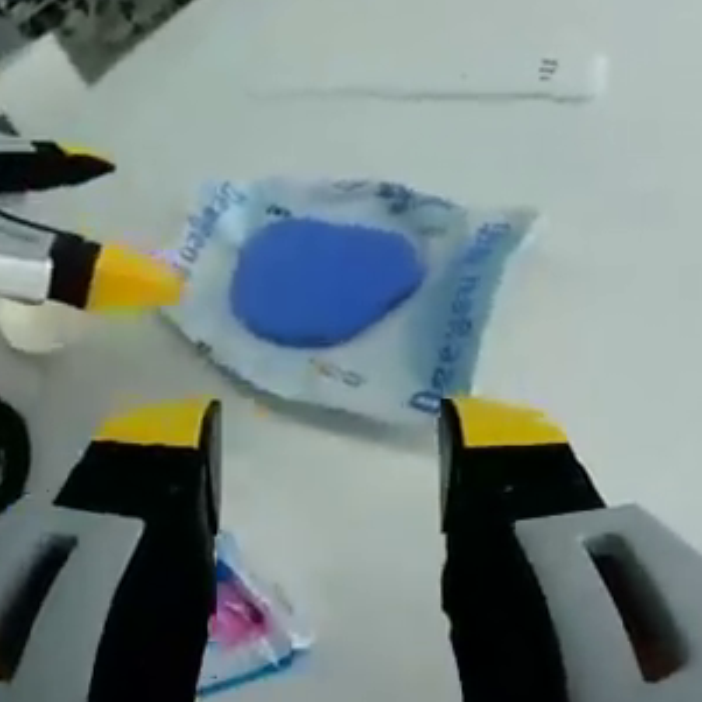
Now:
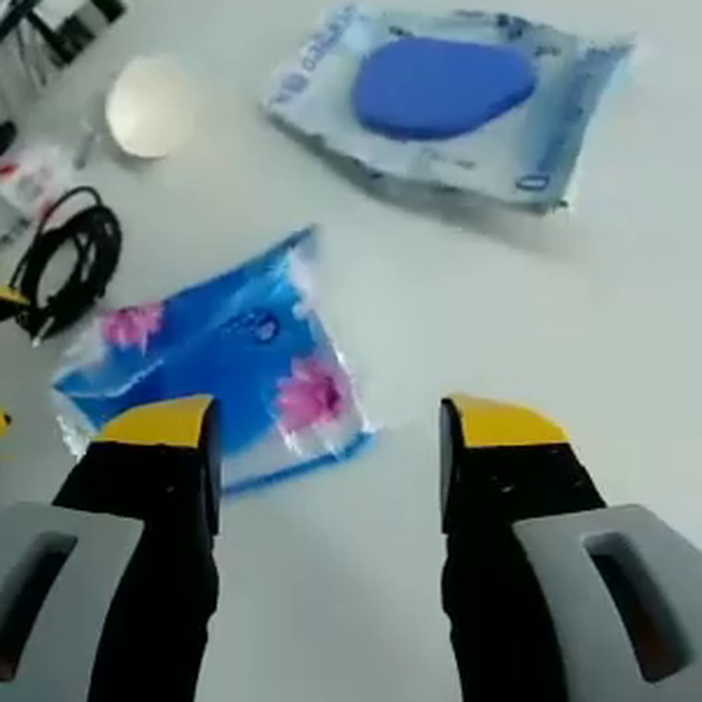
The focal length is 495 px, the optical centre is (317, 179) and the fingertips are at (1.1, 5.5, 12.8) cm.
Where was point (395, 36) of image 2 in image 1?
[274, 216]
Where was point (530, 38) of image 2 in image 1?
[415, 216]
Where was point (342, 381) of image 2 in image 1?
[263, 607]
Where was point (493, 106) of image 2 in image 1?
[379, 304]
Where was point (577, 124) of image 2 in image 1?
[468, 339]
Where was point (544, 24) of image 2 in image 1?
[430, 197]
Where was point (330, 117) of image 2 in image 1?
[214, 320]
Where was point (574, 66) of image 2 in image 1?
[463, 255]
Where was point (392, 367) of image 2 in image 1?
[309, 594]
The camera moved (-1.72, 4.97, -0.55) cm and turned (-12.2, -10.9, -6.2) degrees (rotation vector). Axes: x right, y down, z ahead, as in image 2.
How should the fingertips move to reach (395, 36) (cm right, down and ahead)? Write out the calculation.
Match in image 1: (274, 216)
Lens distortion: too large to triangulate
Estimated depth ≈ 29.9 cm
Right of the camera ≈ 4.9 cm
Down from the camera ≈ -9.0 cm
Offset = (right, down, depth) - fingertips = (4.9, -9.0, 29.9) - (1.1, 5.5, 12.8) = (3.8, -14.5, 17.1) cm
Between the fingers? no
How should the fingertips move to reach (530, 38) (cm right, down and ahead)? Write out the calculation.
Match in image 1: (415, 216)
Lens distortion: too large to triangulate
Estimated depth ≈ 23.7 cm
Right of the camera ≈ 11.2 cm
Down from the camera ≈ -7.4 cm
Offset = (right, down, depth) - fingertips = (11.2, -7.4, 23.7) - (1.1, 5.5, 12.8) = (10.1, -12.9, 10.9) cm
Between the fingers? no
